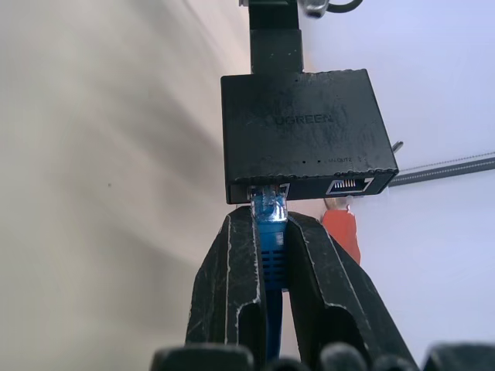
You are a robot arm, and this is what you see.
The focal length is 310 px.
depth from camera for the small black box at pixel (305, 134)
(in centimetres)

10.4 cm

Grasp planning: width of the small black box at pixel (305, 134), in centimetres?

5.6 cm

